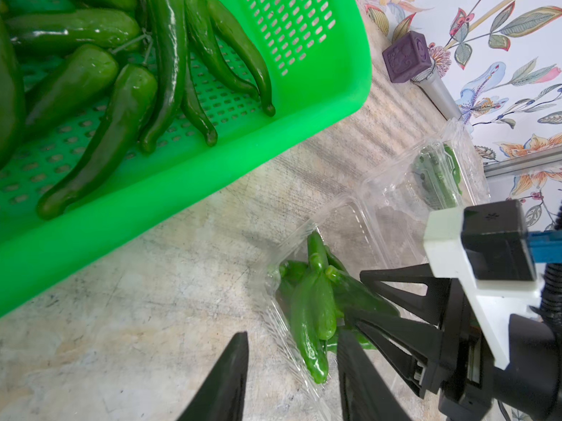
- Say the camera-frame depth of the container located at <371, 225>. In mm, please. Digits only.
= 333
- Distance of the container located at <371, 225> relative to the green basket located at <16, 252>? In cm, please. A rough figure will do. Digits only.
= 32
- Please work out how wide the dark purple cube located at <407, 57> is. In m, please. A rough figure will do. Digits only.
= 0.07
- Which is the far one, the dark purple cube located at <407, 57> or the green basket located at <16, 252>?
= dark purple cube
